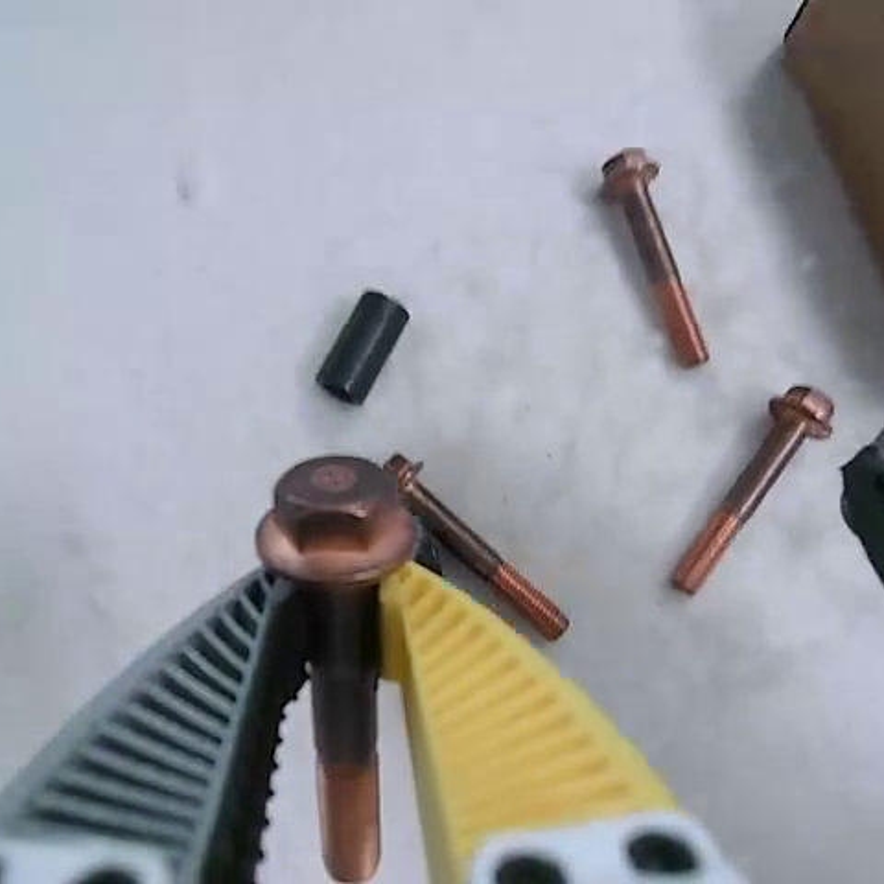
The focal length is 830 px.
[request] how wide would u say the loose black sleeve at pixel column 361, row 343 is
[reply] 0.7 in
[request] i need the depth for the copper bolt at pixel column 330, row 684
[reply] 4.9 in
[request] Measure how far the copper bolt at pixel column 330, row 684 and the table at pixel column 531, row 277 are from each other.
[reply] 7.9 in
